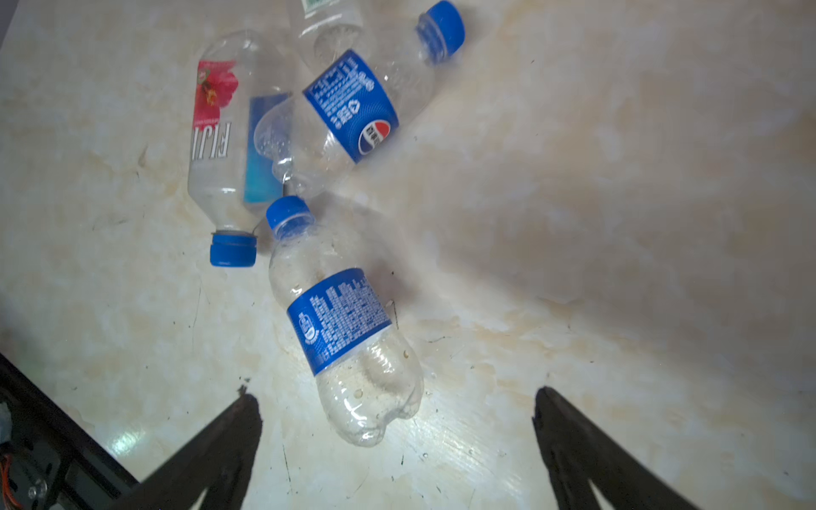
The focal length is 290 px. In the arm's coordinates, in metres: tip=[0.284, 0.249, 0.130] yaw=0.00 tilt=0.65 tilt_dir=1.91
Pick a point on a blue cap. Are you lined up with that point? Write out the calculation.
Blue cap: at (233, 250)
Going straight down, the gripper lands at: (432, 341)
Gap right in the image ≈ -0.137 m
Gap up in the image ≈ 0.060 m
Image right, in the arm's axes = (cos(yaw), sin(yaw)) = (cos(0.00), sin(0.00)) = (1.000, 0.000)
Image up, in the arm's axes = (-sin(yaw), cos(yaw)) = (0.000, 1.000)
Move = gap right · image right + gap up · image up = -0.137 · (1.000, 0.000) + 0.060 · (0.000, 1.000) = (-0.137, 0.060) m
Target = tip + move = (0.284, 0.249) + (-0.137, 0.060) = (0.147, 0.309) m
Distance to move = √((-0.137)² + 0.060²) = 0.150 m
Lined up (within 0.02 m)? 0.150 ≥ 0.02, so no
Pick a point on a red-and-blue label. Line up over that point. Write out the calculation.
Red-and-blue label: at (347, 96)
Going straight down, the gripper lands at: (432, 341)
Gap right in the image ≈ -0.043 m
Gap up in the image ≈ 0.145 m
Image right, in the arm's axes = (cos(yaw), sin(yaw)) = (cos(0.00), sin(0.00)) = (1.000, 0.000)
Image up, in the arm's axes = (-sin(yaw), cos(yaw)) = (0.000, 1.000)
Move = gap right · image right + gap up · image up = -0.043 · (1.000, 0.000) + 0.145 · (0.000, 1.000) = (-0.043, 0.145) m
Target = tip + move = (0.284, 0.249) + (-0.043, 0.145) = (0.241, 0.394) m
Distance to move = √((-0.043)² + 0.145²) = 0.151 m
Lined up to begin with (within 0.02 m)? 0.151 ≥ 0.02, so no
